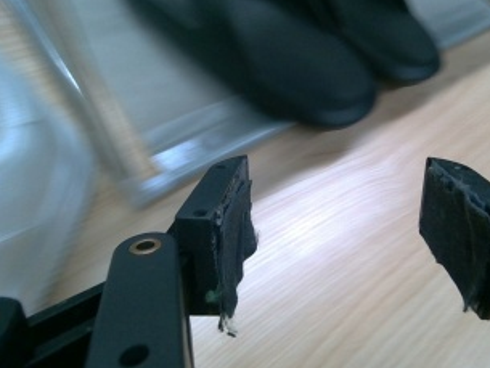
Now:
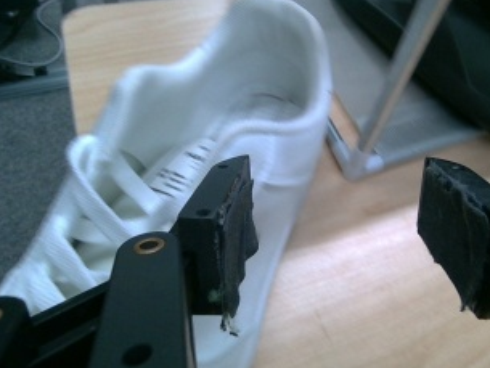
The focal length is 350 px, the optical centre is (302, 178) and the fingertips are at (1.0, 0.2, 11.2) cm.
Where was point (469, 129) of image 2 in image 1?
[278, 121]
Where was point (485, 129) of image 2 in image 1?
[294, 119]
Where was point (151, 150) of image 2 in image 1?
out of view
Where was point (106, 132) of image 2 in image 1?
out of view
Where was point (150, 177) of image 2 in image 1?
out of view
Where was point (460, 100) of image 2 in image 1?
[256, 93]
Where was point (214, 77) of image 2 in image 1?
out of view
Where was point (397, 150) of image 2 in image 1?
[195, 161]
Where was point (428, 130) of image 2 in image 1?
[232, 132]
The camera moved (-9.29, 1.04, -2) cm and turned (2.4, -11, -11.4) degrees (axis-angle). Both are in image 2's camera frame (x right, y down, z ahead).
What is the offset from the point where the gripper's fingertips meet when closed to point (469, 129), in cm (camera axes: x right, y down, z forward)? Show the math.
Same point in image 1: (278, 121)
Lens distortion: small
Without the rotation = (278, 121) rotated by (-2.4, 11, 11.4) degrees = (355, 139)
Shift in x = 355 − 469 = -114 px
Pixels from centre = 355 − 302 = 53 px
Depth = (focal length × move right − pixels from centre × move ahead) / shift = (350 × (-9.29) − 53 × (-2)) / (-114) = (-3251.5 − (-106)) / (-114) = -3145.5 / (-114) = 27.6 cm
Right of the camera ≈ 13.3 cm
Down from the camera ≈ -3.9 cm
Offset = (right, down, depth) − fingertips = (13.3, -3.9, 27.6) − (1.0, 0.2, 11.2) = (12.3, -4.1, 16.4) cm
Between the fingers? no
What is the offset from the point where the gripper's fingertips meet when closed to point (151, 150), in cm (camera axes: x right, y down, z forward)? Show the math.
Same point in image 1: out of view, so can't triangulate
Depth by eye ≈ 20.9 cm
Right of the camera = (x − centre x) × depth / focal length = (151 − 302) × 20.9 / 350 = -9.0 cm
Down from the camera = (y − centre y) × depth / focal length = (150 − 178) × 20.9 / 350 = -1.7 cm
Offset = (right, down, depth) − fingertips = (-9.0, -1.7, 20.9) − (1.0, 0.2, 11.2) = (-10.0, -1.9, 9.7) cm
Between the fingers? no
